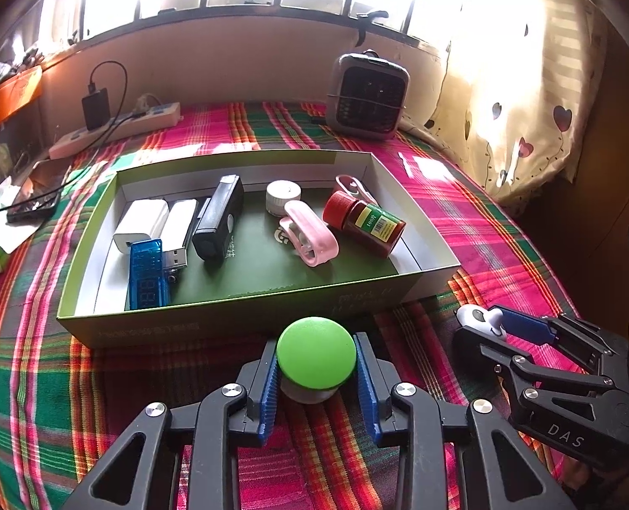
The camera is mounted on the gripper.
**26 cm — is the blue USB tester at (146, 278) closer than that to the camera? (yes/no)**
Yes.

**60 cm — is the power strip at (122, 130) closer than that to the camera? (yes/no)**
Yes.

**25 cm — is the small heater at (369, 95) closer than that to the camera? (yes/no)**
No.

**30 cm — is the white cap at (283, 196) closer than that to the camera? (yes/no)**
Yes.

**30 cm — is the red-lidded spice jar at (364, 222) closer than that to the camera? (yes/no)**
Yes.

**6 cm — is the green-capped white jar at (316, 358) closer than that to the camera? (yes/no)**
No.

